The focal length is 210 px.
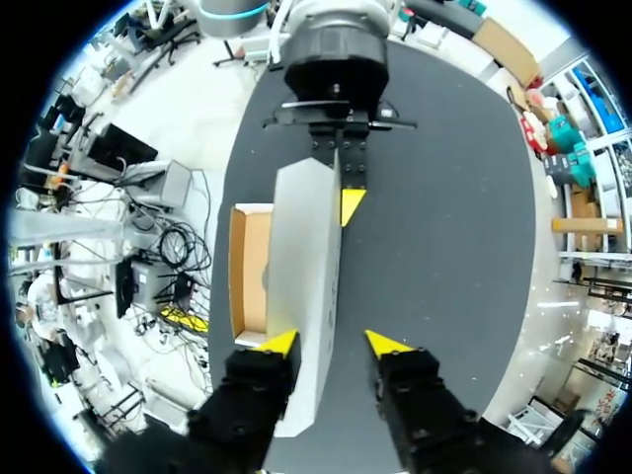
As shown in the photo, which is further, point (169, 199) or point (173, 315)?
point (173, 315)

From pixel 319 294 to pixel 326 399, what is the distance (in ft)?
0.955

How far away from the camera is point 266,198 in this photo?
298 mm

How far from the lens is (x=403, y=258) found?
30.9 centimetres

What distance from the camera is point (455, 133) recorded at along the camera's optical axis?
311 millimetres

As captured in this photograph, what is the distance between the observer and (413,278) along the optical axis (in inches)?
12.21

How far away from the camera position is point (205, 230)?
93.0 centimetres

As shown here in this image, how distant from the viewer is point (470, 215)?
0.314 m

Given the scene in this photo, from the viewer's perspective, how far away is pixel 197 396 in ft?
3.428

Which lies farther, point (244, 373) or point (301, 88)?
point (301, 88)

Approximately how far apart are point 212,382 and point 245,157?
42.3 centimetres

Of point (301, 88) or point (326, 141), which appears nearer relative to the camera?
point (301, 88)

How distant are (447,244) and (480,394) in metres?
0.418

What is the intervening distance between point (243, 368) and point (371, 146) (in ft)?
1.113

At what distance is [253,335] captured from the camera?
0.955 feet

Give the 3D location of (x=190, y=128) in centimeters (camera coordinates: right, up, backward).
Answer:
(-99.2, 88.0, -101.1)

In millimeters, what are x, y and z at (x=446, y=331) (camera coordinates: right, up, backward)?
(213, -142, -315)
